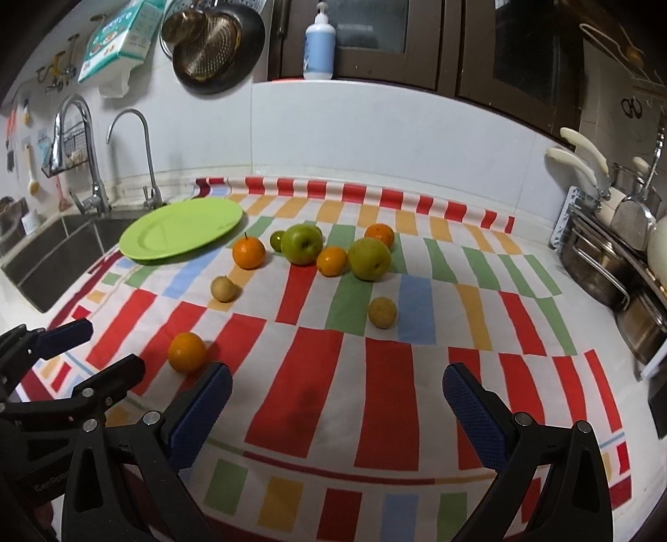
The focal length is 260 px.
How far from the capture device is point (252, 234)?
367 mm

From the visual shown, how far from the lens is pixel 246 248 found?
0.929ft

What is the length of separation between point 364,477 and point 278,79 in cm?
66.2

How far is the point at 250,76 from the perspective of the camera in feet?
1.200

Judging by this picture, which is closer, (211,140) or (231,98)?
(231,98)

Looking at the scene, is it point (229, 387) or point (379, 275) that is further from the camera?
point (379, 275)

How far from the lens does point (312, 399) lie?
0.586 feet

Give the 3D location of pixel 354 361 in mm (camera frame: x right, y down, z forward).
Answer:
(14, 62, 209)

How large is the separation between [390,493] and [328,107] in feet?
1.810

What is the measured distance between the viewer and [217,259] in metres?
0.311

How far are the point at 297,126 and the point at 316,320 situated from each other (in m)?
0.401

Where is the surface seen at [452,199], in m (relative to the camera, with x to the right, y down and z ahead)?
(0.237, -0.179, 0.468)

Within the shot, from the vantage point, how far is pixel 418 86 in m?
0.396

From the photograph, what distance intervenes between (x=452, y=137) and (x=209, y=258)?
0.473m

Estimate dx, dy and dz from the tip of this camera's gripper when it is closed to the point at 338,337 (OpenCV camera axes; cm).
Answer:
(0.0, 0.9, 9.9)

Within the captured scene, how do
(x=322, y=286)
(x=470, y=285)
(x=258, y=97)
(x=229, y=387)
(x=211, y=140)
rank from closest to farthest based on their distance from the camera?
(x=229, y=387) → (x=322, y=286) → (x=470, y=285) → (x=258, y=97) → (x=211, y=140)

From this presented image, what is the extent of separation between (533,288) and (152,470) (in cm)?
44.4

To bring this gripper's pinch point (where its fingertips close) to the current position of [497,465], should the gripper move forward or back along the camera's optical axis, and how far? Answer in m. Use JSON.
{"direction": "back", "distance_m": 0.076}

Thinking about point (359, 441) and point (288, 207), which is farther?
point (288, 207)

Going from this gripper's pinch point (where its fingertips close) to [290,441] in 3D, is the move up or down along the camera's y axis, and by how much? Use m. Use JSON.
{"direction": "down", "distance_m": 0.069}

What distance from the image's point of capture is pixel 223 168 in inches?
19.77

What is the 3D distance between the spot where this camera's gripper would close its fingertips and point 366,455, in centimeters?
8.1

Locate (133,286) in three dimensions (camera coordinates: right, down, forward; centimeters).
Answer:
(-25.9, 0.0, 25.2)

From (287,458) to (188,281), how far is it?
0.229 meters

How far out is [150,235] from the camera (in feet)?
1.131

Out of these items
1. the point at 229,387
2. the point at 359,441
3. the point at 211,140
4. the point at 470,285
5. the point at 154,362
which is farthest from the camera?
the point at 211,140

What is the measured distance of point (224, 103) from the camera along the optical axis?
40.5 centimetres
